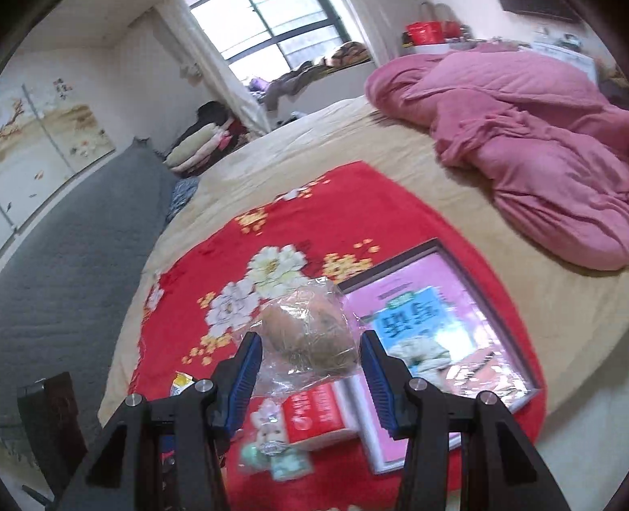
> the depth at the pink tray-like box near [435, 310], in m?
0.338 metres
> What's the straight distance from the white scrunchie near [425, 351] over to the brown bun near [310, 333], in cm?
22.8 centimetres
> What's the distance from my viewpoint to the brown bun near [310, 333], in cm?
12.7 centimetres
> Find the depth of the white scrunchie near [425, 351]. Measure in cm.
28.1 centimetres
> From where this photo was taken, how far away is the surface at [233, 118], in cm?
218.6 centimetres
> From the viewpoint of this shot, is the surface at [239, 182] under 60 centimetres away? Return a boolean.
false
